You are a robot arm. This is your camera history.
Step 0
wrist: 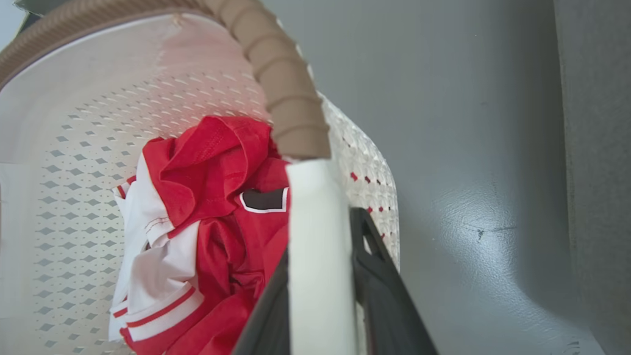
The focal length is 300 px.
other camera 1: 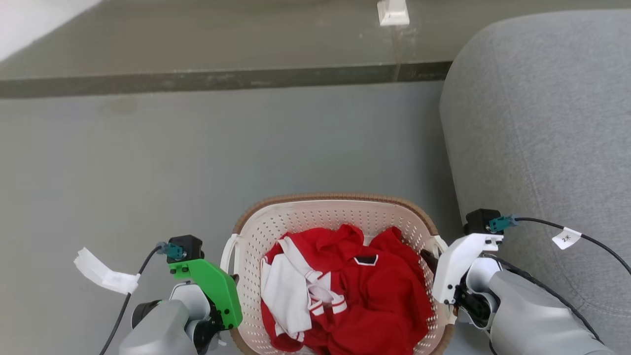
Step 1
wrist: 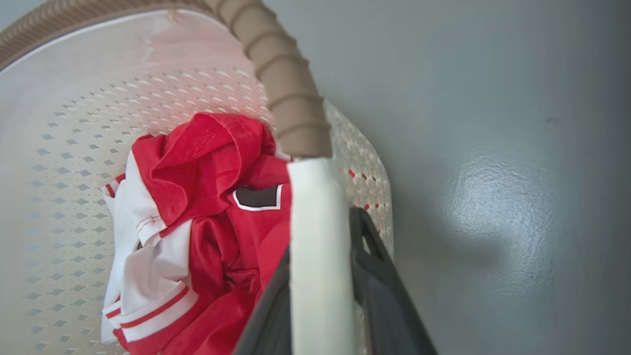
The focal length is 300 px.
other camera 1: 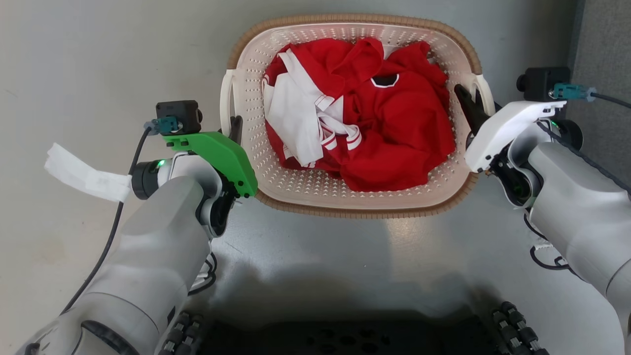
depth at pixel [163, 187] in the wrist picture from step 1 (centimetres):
20.7
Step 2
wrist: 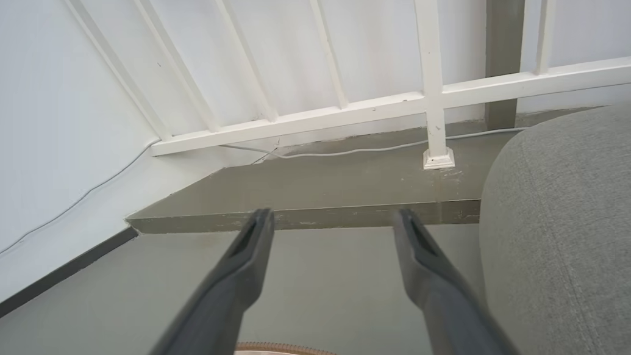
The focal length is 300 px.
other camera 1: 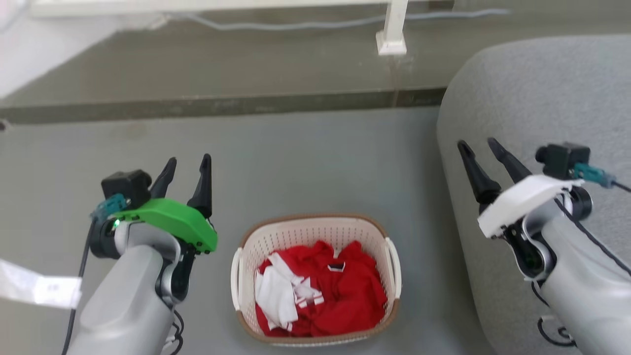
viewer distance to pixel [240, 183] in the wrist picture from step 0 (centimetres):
20.1
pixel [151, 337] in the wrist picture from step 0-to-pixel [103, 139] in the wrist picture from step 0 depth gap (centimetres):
5.3
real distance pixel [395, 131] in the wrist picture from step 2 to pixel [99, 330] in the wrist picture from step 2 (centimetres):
98.3
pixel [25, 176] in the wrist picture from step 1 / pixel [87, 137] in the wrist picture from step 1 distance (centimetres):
5.0
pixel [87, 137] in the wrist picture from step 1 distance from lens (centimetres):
21.8
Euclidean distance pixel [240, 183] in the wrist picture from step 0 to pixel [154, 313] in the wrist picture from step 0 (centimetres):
9.8
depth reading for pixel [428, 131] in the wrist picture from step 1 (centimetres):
21.8
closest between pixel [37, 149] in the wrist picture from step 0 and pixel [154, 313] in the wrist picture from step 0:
pixel [154, 313] in the wrist picture from step 0
